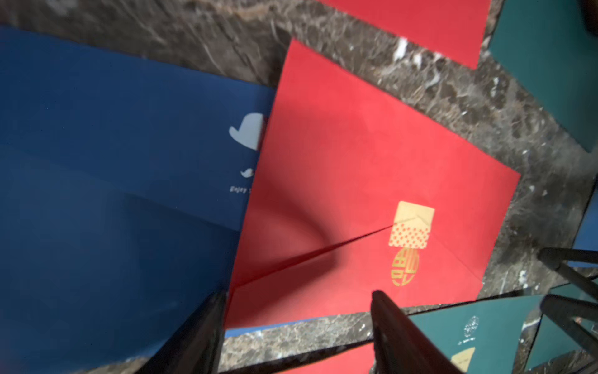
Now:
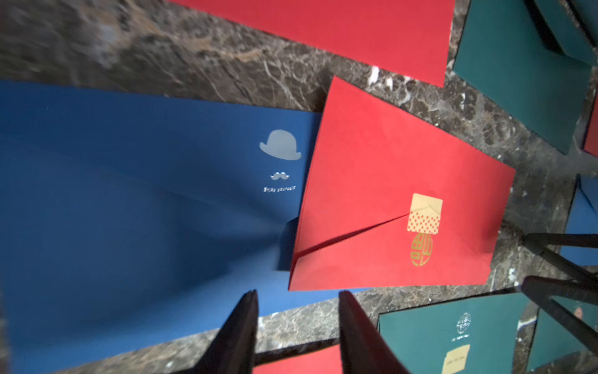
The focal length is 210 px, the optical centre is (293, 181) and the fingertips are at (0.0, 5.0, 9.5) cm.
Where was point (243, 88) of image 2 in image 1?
[244, 55]
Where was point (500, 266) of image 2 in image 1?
[512, 269]
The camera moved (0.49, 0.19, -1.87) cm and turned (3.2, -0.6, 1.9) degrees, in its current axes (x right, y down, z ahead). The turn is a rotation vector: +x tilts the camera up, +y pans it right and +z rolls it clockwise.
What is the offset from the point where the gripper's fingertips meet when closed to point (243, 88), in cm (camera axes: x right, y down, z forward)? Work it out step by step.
Same point in image 1: (244, 55)
Lens distortion: small
Corrected for the turn = (244, 55) rotated by (-3.2, 0.6, -1.9) degrees = (244, 72)
Disparity in y = 72 - 88 = -16 px
Pixels from centre = 72 - 181 = -109 px
Depth = (focal length · move down - pixels from centre · move ahead) / disparity = (210 · 0.19 - (-109) · (-1.87)) / (-16) = (39.9 - 203.83) / (-16) = -163.93 / (-16) = 10.2 cm
Right of the camera ≈ -2.4 cm
Down from the camera ≈ -4.2 cm
From the fingertips = (right, down, depth) - fingertips = (-2.4, -4.2, 10.2) - (0.0, 5.0, 9.5) = (-2.4, -9.2, 0.7) cm
If I closed now, would that point be between the fingertips? no
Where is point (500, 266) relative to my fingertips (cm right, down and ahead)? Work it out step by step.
Same point in image 1: (512, 269)
Lens distortion: small
Corrected for the turn = (512, 269) rotated by (-3.2, 0.6, -1.9) degrees = (525, 277)
Disparity in x = 525 - 500 = 25 px
Pixels from centre = 525 - 293 = 232 px
Depth = (focal length · move right - pixels from centre · move ahead) / disparity = (210 · 0.49 - 232 · (-1.87)) / 25 = (102.9 - (-433.84)) / 25 = 536.74 / 25 = 21.5 cm
Right of the camera ≈ 21.3 cm
Down from the camera ≈ 8.2 cm
From the fingertips = (right, down, depth) - fingertips = (21.3, 8.2, 21.5) - (0.0, 5.0, 9.5) = (21.3, 3.2, 12.0) cm
If I closed now, would that point be between the fingertips? no
